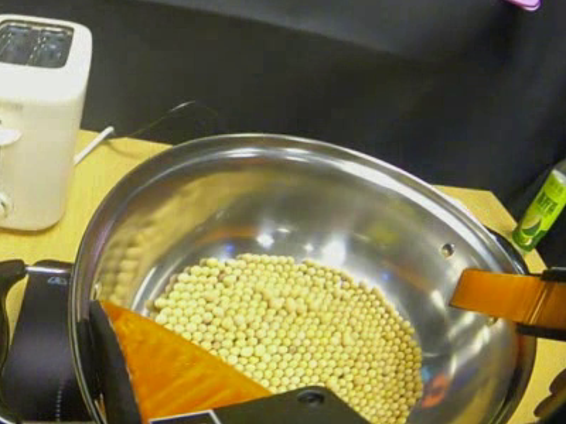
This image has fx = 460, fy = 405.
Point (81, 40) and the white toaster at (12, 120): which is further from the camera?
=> Out of point (81, 40) and the white toaster at (12, 120), the one further from the camera is point (81, 40).
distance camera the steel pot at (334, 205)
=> The distance from the camera to the steel pot at (334, 205) is 0.317 m.
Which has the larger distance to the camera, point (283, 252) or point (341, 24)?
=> Comparing point (283, 252) with point (341, 24), the object at greater depth is point (341, 24).
